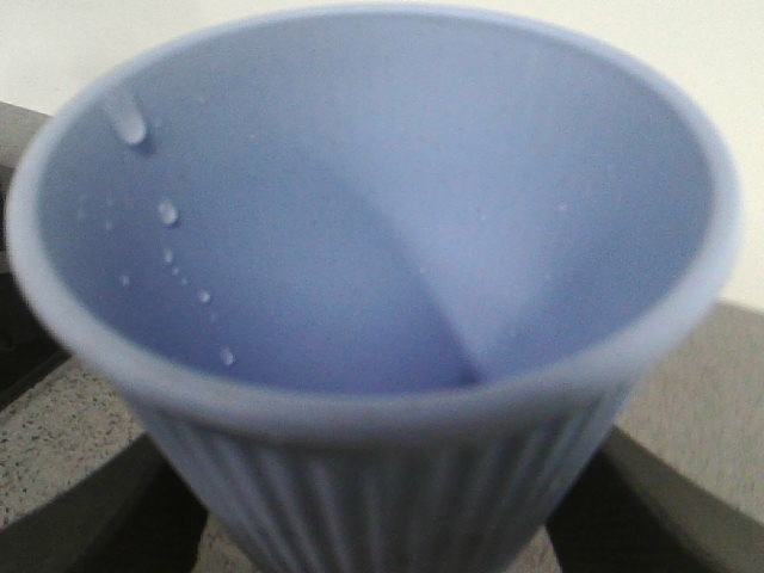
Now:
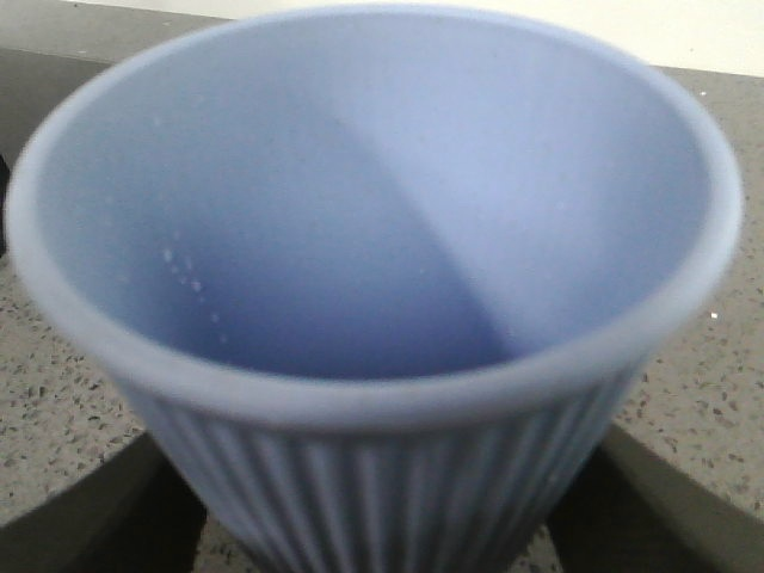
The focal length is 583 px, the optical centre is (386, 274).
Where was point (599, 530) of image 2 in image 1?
on the gripper
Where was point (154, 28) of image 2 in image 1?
hidden
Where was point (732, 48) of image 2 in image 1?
hidden
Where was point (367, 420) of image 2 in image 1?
moved
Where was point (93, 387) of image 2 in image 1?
hidden
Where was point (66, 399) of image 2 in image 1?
hidden
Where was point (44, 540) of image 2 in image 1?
on the gripper
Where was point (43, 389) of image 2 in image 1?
hidden
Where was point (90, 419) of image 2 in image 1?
hidden
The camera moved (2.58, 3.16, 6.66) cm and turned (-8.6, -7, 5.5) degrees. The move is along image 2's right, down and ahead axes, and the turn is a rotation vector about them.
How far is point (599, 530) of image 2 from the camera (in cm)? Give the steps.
Match in image 1: it moves with the camera, so can't triangulate
Depth by eye ≈ 8.9 cm
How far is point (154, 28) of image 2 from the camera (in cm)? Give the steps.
Match in image 1: hidden, so can't triangulate
Depth by eye ≈ 42.2 cm
